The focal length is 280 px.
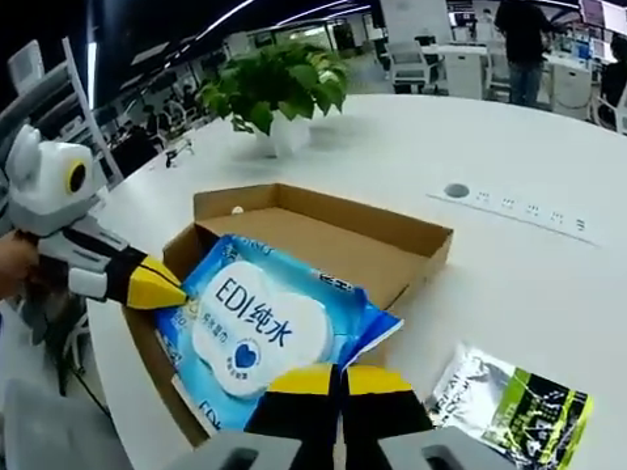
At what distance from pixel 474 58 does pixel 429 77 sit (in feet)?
2.13

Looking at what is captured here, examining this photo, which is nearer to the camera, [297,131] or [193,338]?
[193,338]

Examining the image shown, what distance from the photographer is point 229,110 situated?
1.949 feet

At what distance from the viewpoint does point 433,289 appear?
276 millimetres

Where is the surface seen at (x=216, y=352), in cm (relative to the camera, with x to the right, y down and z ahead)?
(-6.1, 7.1, 15.1)

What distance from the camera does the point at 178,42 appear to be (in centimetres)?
464.4

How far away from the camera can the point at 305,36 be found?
200.83 inches

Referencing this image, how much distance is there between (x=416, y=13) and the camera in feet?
11.98

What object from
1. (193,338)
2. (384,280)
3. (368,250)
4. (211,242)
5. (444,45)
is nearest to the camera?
(193,338)

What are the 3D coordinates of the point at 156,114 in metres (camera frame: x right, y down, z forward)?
(-3.779, -2.844, 5.335)

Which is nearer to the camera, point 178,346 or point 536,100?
point 178,346

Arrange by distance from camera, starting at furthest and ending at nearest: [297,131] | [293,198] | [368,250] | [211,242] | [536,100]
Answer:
[536,100]
[297,131]
[293,198]
[211,242]
[368,250]

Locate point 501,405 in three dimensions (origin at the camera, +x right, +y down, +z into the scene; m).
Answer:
(0.155, 0.144, 0.158)

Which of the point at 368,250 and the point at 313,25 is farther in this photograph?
the point at 313,25

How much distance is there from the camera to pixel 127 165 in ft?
7.31

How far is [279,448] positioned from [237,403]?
9.6cm

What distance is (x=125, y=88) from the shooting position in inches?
181.95

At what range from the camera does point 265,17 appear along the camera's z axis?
16.185 ft

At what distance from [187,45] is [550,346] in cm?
740.7

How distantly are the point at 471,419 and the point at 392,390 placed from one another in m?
0.16

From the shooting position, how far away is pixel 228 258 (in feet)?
0.69

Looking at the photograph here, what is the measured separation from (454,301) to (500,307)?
5.2cm

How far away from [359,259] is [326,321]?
167mm
